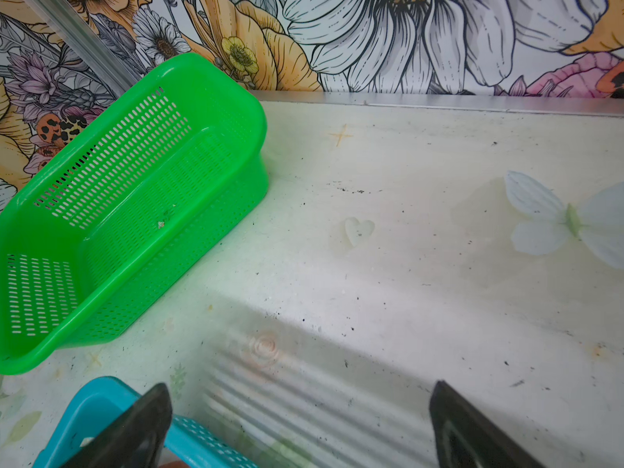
[request] Would nudging the camera rightward bring the pale butterfly closer to the middle of the view?
[reply] Yes.
[request] Should a hand pushing the pale butterfly toward the gripper rest on its right side, camera's view?
[reply] Yes.
